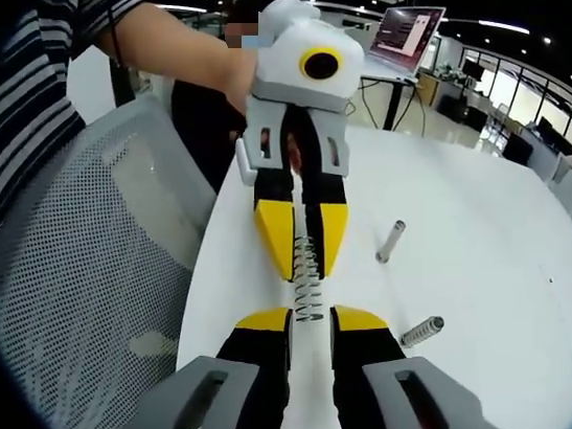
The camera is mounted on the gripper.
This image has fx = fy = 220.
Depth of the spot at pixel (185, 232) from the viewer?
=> About 24.9 centimeters from the camera.
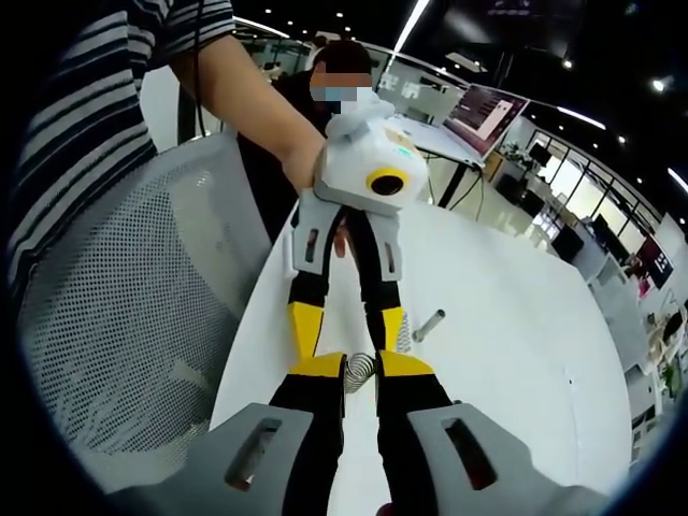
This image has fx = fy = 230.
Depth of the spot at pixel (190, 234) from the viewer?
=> About 17.9 centimeters from the camera.
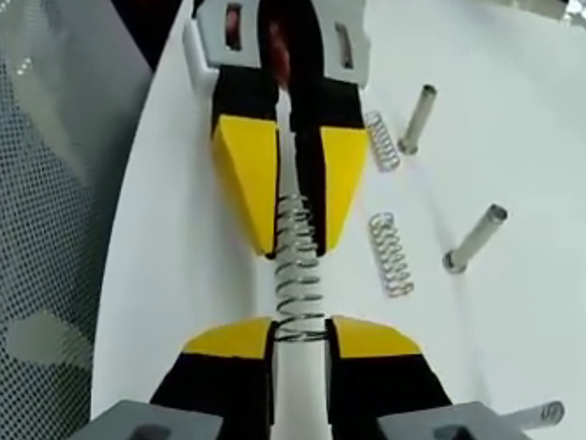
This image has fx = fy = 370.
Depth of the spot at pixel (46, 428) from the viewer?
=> About 15.3 centimeters from the camera.
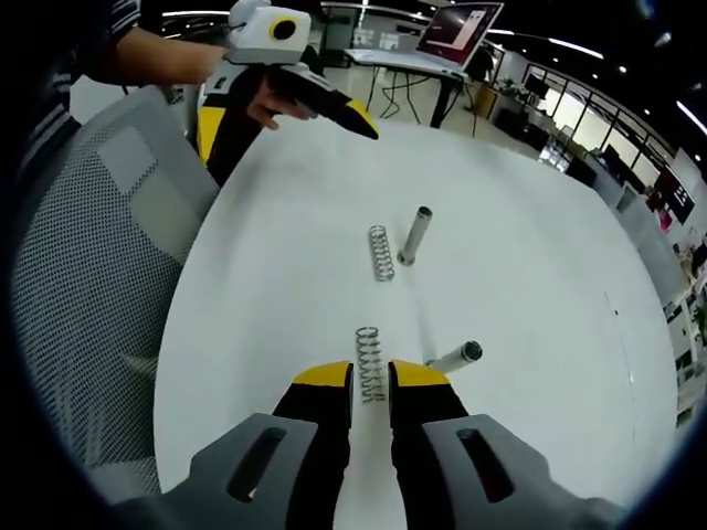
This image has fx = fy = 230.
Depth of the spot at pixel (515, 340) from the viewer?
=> About 17.0 centimeters from the camera.
